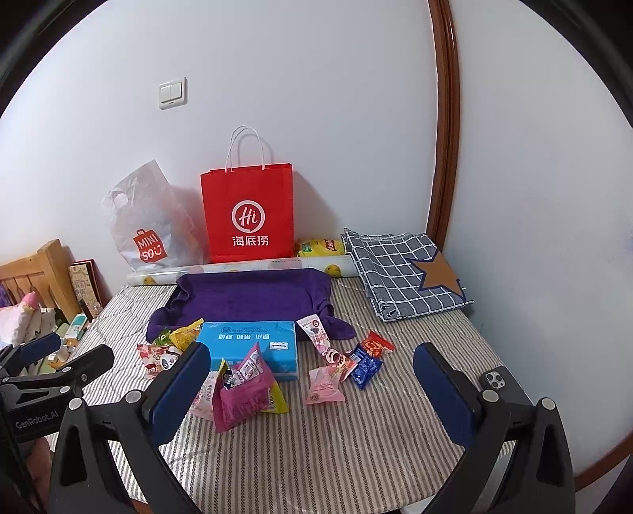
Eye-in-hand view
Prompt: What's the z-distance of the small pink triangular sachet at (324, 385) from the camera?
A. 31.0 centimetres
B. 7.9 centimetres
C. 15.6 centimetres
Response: A. 31.0 centimetres

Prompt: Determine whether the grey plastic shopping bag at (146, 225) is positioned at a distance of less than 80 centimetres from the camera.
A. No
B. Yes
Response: B. Yes

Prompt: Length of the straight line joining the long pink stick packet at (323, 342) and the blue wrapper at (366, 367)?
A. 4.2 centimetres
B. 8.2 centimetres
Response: B. 8.2 centimetres

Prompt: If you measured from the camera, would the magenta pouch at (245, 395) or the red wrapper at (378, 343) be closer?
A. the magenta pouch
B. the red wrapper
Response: A. the magenta pouch

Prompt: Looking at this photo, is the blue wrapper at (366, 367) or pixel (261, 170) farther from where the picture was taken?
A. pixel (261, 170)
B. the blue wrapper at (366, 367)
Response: A. pixel (261, 170)

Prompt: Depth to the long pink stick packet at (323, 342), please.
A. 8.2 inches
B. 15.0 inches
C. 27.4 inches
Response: B. 15.0 inches

